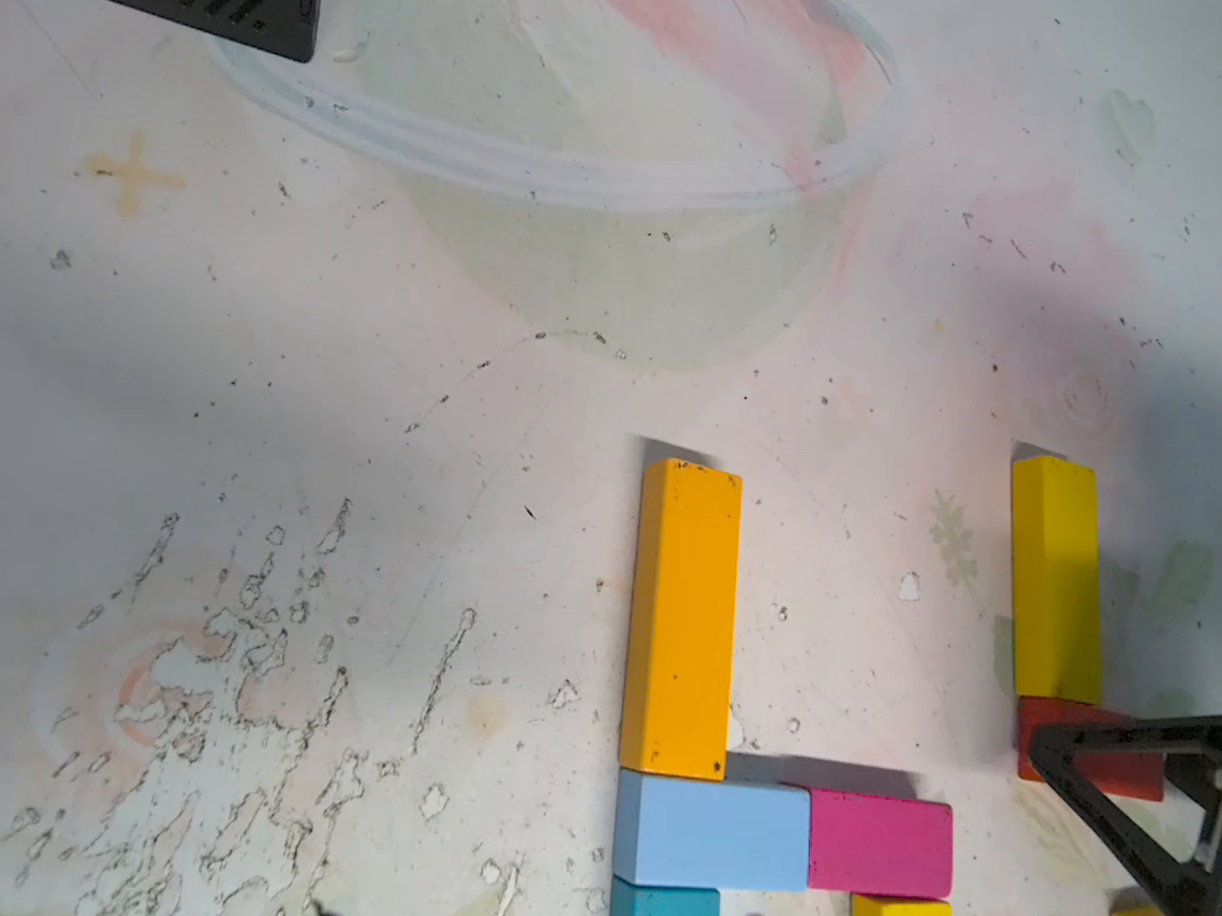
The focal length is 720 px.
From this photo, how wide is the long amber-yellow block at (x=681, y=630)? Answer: roughly 1.2 in
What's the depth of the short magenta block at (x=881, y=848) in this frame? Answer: roughly 9.2 in
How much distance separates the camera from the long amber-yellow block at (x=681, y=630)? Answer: roughly 8.6 in
